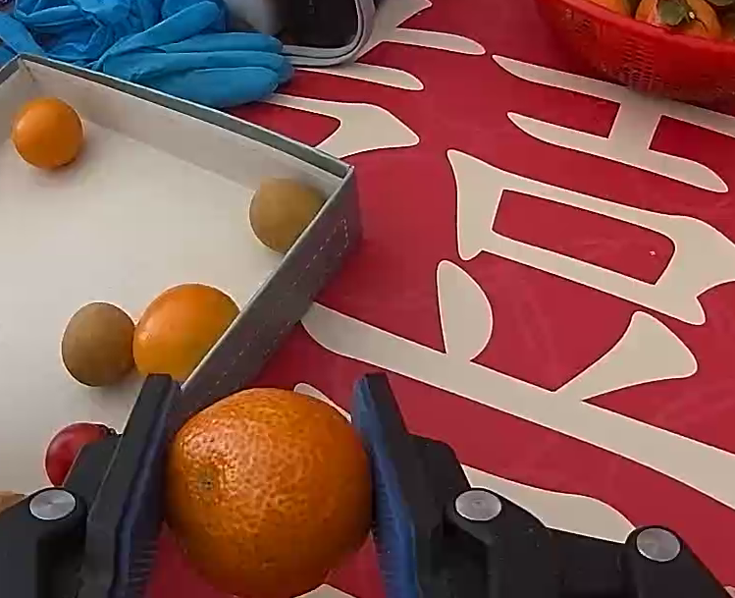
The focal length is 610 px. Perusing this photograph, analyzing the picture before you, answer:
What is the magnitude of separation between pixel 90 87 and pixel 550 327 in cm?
22.2

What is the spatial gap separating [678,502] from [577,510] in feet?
0.11

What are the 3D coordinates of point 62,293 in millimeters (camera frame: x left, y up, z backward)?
(119, 0, -216)

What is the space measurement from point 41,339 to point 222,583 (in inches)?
6.16

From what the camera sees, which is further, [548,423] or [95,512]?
[548,423]

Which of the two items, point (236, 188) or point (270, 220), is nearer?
point (270, 220)

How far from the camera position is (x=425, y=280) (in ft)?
0.69

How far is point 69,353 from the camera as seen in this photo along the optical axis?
7.08 inches

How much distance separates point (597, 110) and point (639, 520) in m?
0.17

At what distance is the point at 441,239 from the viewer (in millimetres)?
219

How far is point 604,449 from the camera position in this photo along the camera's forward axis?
0.564 feet

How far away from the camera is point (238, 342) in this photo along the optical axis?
6.73 inches

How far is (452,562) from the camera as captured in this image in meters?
0.08

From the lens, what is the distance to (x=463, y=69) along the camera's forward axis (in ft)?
0.89

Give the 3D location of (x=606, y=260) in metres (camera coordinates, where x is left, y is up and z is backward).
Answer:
(-0.087, 0.012, -0.206)

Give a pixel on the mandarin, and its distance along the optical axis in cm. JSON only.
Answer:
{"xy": [268, 492], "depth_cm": 8.8}

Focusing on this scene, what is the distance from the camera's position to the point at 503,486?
170 millimetres

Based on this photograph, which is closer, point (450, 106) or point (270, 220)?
point (270, 220)
